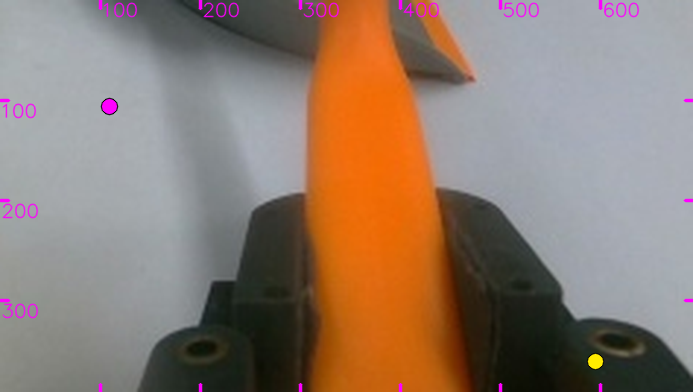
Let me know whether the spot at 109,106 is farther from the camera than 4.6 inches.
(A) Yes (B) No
A

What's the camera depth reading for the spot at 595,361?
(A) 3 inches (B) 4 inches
A

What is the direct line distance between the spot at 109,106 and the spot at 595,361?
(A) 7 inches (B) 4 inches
A

